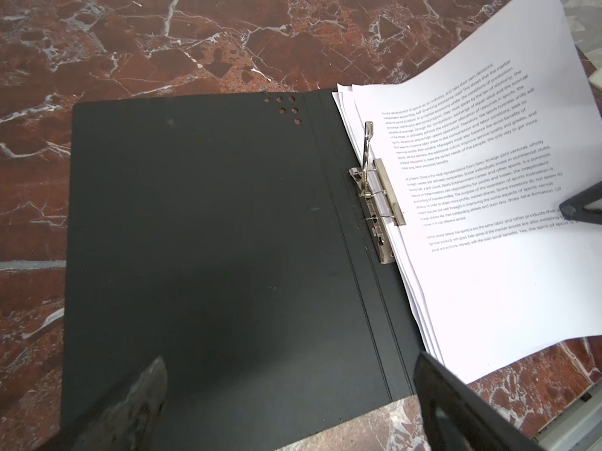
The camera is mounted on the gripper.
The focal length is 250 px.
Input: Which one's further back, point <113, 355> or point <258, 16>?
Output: point <258, 16>
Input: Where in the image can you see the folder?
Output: <203, 234>
